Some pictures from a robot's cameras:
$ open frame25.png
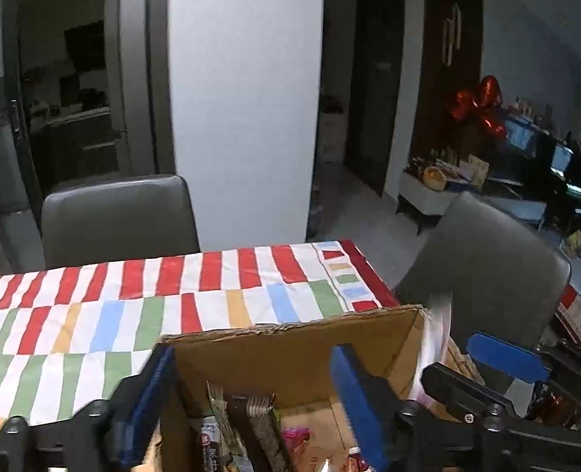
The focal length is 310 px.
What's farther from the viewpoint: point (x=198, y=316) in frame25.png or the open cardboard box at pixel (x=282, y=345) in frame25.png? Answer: Point (x=198, y=316) in frame25.png.
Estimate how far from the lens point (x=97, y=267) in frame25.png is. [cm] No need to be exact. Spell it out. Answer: Forty-nine centimetres.
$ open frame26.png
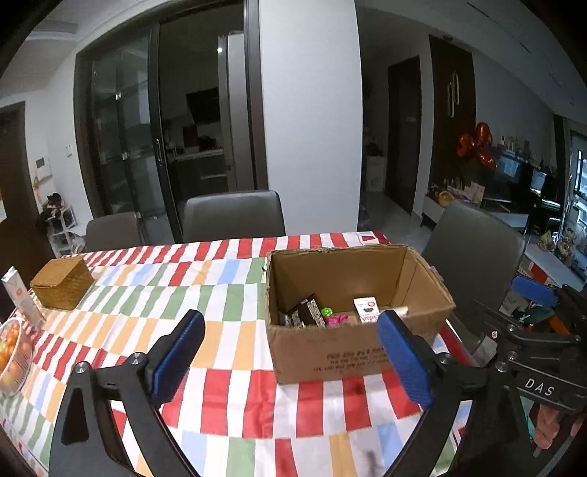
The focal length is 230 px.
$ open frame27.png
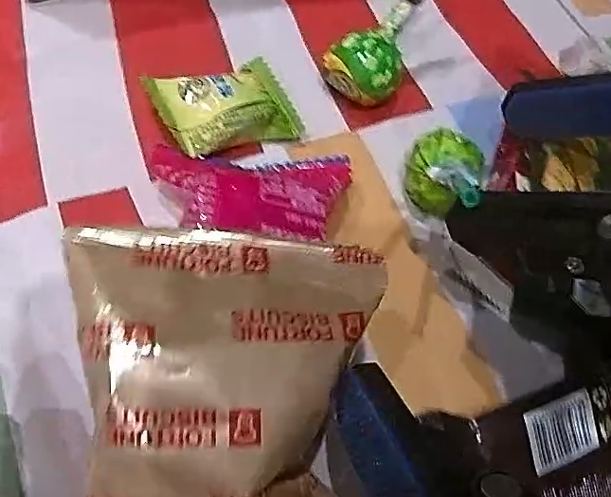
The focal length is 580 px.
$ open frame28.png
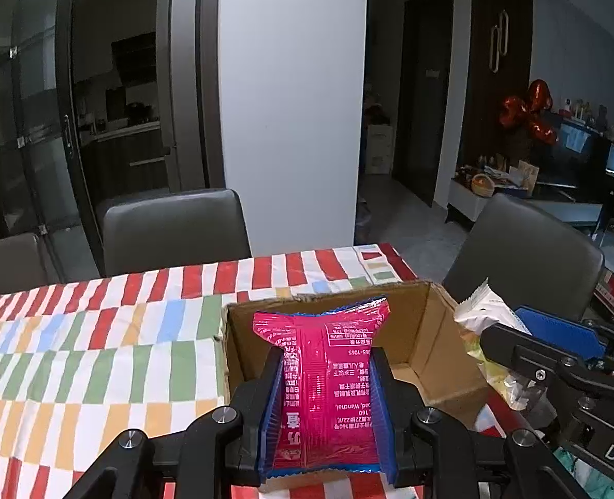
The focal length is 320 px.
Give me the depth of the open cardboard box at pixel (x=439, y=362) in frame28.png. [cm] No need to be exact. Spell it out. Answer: Thirty-four centimetres.
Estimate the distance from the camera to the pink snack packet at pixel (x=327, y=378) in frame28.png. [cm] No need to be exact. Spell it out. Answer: Ten centimetres.
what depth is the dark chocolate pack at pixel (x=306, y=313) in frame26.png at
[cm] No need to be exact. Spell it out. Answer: Thirty-six centimetres.
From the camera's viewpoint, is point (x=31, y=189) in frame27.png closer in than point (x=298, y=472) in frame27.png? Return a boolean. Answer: False
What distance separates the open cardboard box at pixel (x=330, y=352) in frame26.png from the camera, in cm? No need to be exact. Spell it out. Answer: Twenty-five centimetres.
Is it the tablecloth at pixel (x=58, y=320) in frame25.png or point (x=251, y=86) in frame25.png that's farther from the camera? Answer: Point (x=251, y=86) in frame25.png.
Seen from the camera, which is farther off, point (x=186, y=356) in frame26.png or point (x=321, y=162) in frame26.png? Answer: Point (x=321, y=162) in frame26.png.
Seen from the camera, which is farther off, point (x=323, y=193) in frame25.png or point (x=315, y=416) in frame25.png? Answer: Point (x=323, y=193) in frame25.png.
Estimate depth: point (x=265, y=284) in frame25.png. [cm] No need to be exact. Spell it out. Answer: Fifty centimetres.
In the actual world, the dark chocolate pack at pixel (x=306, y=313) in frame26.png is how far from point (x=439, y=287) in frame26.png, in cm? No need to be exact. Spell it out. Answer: Twenty-one centimetres.
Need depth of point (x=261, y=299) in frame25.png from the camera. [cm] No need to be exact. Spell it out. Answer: Forty-seven centimetres.
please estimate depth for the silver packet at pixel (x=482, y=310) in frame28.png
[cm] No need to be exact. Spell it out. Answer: Fourteen centimetres.
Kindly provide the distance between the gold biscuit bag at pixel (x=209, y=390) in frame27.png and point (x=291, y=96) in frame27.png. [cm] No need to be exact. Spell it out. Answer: Twelve centimetres.
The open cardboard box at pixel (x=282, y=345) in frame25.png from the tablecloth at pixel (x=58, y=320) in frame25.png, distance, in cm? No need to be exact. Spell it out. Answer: Thirty-nine centimetres.
